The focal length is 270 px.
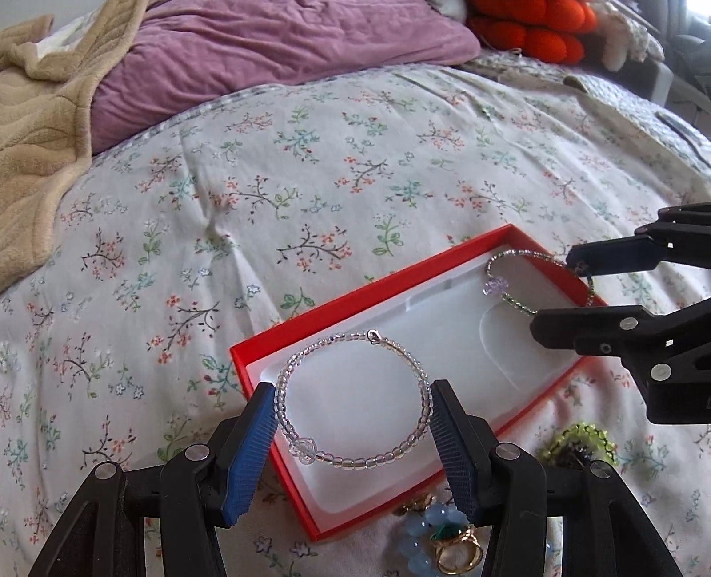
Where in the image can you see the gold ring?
(458,553)

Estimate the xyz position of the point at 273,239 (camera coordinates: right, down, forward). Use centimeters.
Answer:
(-6.7, -4.7, 25.3)

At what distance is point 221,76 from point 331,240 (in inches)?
16.10

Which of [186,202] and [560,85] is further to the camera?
[560,85]

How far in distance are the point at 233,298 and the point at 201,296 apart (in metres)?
0.027

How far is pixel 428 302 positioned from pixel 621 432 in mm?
158

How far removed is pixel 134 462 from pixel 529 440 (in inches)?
9.15

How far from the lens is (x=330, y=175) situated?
0.295 m

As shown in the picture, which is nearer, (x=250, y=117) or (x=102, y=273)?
(x=102, y=273)

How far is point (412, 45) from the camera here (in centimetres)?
49.4

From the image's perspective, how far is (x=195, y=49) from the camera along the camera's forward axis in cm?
37.5

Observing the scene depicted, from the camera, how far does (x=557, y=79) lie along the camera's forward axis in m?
0.409

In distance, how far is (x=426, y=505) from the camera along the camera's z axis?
0.456ft

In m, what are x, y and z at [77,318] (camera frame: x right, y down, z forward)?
(-0.254, 0.018, 0.216)

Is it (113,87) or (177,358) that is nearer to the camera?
(177,358)

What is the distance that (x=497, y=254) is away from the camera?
0.607ft

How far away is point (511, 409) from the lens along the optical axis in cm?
13.4

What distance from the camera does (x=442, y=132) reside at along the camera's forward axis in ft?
1.103
